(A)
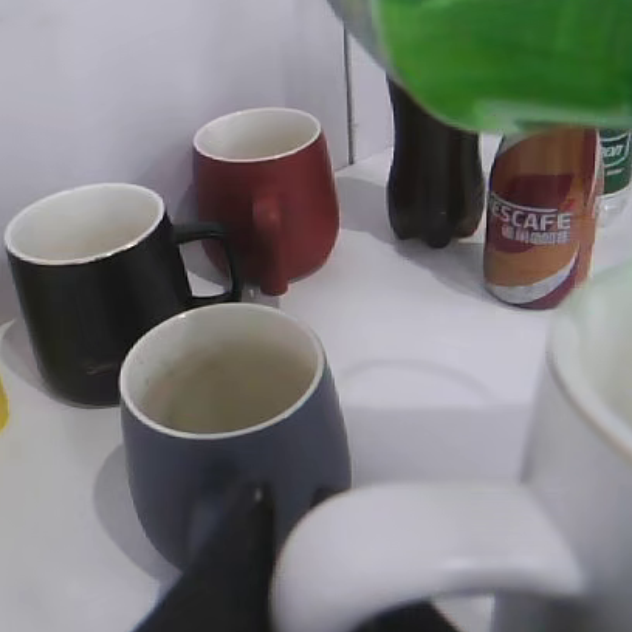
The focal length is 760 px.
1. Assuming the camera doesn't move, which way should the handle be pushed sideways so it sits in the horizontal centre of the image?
right
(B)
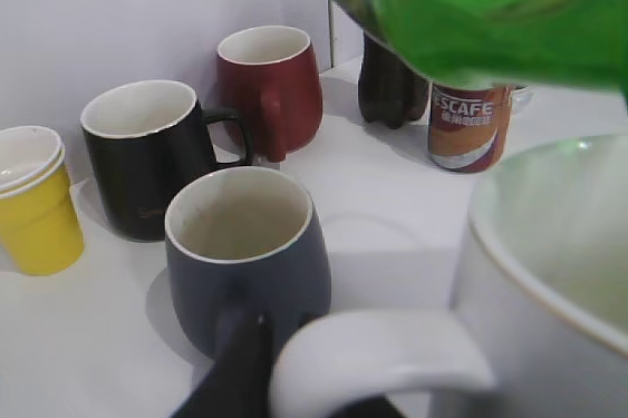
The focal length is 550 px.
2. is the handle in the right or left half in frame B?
left
